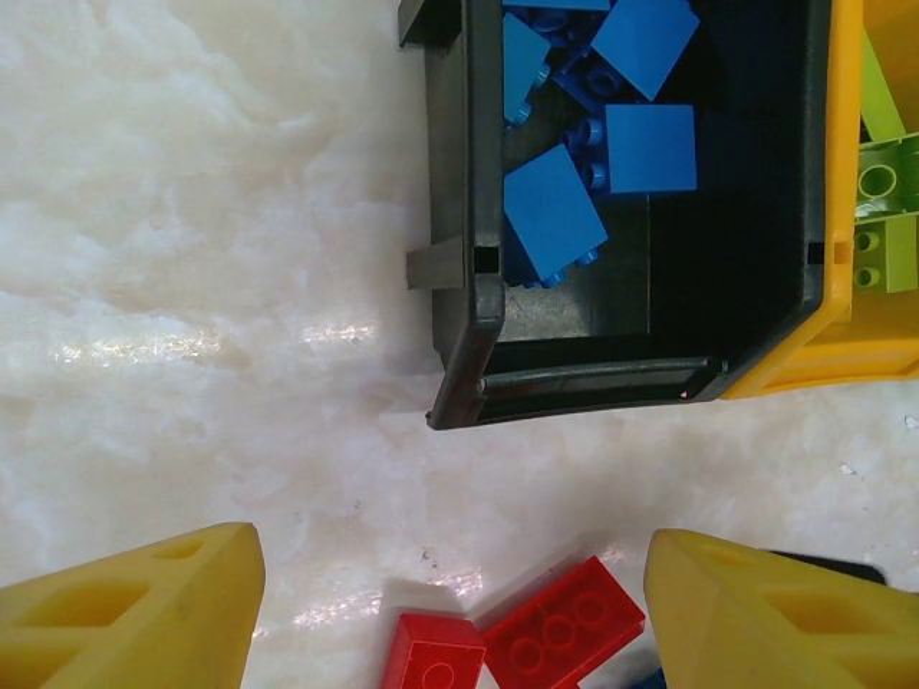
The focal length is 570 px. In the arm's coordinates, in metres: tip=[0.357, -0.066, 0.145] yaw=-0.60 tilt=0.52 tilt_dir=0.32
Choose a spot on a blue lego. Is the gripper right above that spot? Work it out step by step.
Blue lego: at (629, 150)
Where the gripper would land: (343, 422)
Gap right in the image ~ 0.098 m
Gap up in the image ~ 0.101 m
Image right, in the arm's axes = (cos(yaw), sin(yaw)) = (cos(-0.60), sin(-0.60)) = (0.825, -0.565)
Image up, in the arm's axes = (-sin(yaw), cos(yaw)) = (0.565, 0.825)
Move = gap right * image right + gap up * image up = 0.098 * (0.825, -0.565) + 0.101 * (0.565, 0.825) = (0.138, 0.028) m
New position = tip + move = (0.357, -0.066) + (0.138, 0.028) = (0.495, -0.038) m
Distance to move = sqrt(0.138**2 + 0.028**2) = 0.141 m
Lined up (within 0.02 m)? 0.141 >= 0.02, so no
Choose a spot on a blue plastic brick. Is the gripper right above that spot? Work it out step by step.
Blue plastic brick: at (556, 230)
Where the gripper would land: (343, 422)
Gap right in the image ~ 0.069 m
Gap up in the image ~ 0.070 m
Image right, in the arm's axes = (cos(yaw), sin(yaw)) = (cos(-0.60), sin(-0.60)) = (0.825, -0.565)
Image up, in the arm's axes = (-sin(yaw), cos(yaw)) = (0.565, 0.825)
Move = gap right * image right + gap up * image up = 0.069 * (0.825, -0.565) + 0.070 * (0.565, 0.825) = (0.096, 0.019) m
New position = tip + move = (0.357, -0.066) + (0.096, 0.019) = (0.453, -0.047) m
Distance to move = sqrt(0.096**2 + 0.019**2) = 0.098 m
Lined up (within 0.02 m)? 0.098 >= 0.02, so no
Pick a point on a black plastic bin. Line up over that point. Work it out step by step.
Black plastic bin: at (704, 279)
Where the gripper would land: (343, 422)
Gap right in the image ~ 0.134 m
Gap up in the image ~ 0.055 m
Image right, in the arm's axes = (cos(yaw), sin(yaw)) = (cos(-0.60), sin(-0.60)) = (0.825, -0.565)
Image up, in the arm's axes = (-sin(yaw), cos(yaw)) = (0.565, 0.825)
Move = gap right * image right + gap up * image up = 0.134 * (0.825, -0.565) + 0.055 * (0.565, 0.825) = (0.142, -0.030) m
New position = tip + move = (0.357, -0.066) + (0.142, -0.030) = (0.499, -0.096) m
Distance to move = sqrt(0.142**2 + (-0.030)**2) = 0.145 m
Lined up before the move (within 0.02 m)? 0.145 >= 0.02, so no
